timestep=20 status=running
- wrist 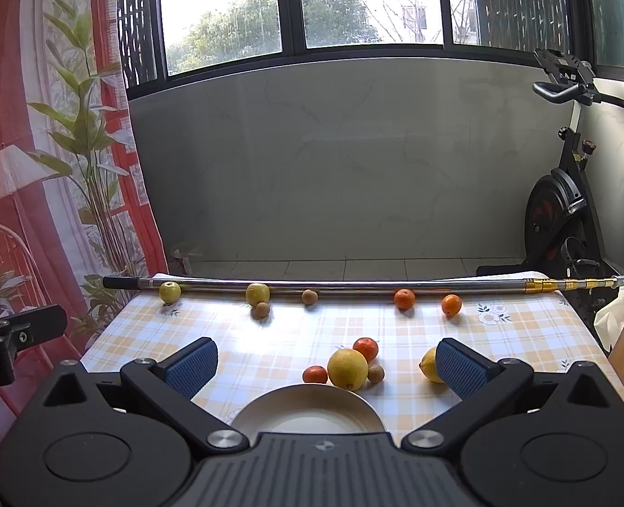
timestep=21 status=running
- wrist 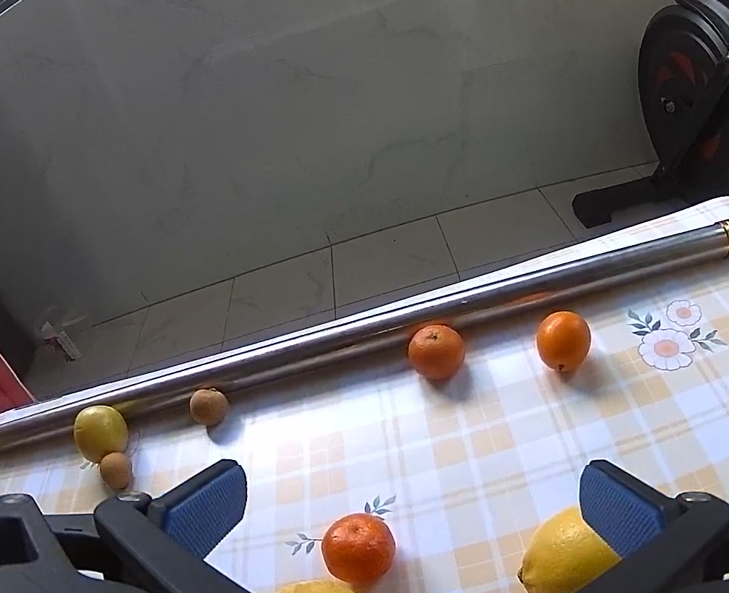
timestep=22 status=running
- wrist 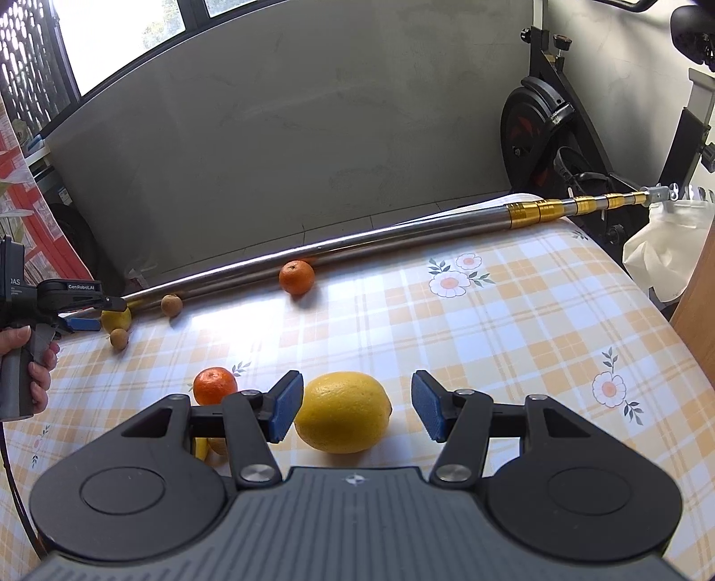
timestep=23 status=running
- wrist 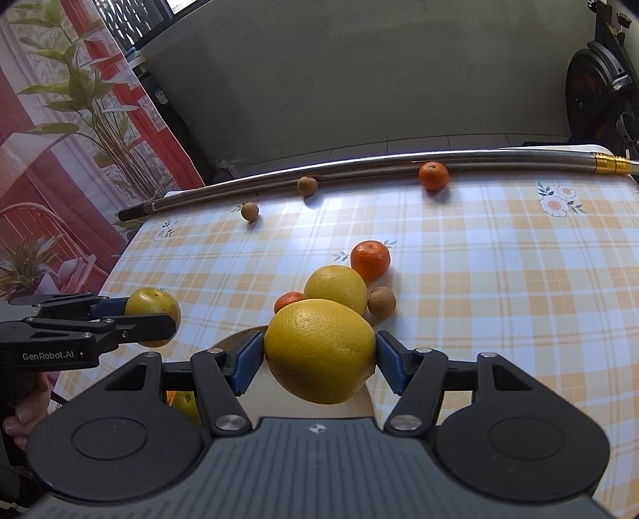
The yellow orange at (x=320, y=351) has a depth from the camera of 112 mm.
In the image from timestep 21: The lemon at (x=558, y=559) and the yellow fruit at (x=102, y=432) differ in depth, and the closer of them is the lemon.
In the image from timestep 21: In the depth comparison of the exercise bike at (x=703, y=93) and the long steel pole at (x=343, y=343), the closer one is the long steel pole.
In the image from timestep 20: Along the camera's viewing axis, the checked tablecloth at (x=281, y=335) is 566 mm out.
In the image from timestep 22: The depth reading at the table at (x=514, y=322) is 255 mm.
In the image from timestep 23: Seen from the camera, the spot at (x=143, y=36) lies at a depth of 1114 mm.
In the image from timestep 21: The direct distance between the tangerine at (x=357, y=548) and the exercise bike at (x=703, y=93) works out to 1021 mm.
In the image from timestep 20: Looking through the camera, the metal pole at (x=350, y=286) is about 636 mm away.
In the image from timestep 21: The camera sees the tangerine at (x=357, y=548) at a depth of 249 mm.
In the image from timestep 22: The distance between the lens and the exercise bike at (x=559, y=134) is 723 mm.
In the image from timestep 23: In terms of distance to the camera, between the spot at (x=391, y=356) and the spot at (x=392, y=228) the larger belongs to the spot at (x=392, y=228).
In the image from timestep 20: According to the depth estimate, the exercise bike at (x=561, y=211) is 1012 mm from the camera.
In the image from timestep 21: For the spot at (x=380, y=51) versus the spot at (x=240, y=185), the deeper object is the spot at (x=240, y=185).
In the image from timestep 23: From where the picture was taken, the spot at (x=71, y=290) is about 658 mm away.
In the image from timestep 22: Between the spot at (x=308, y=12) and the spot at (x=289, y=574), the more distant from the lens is the spot at (x=308, y=12).
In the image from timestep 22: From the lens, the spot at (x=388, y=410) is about 195 mm away.
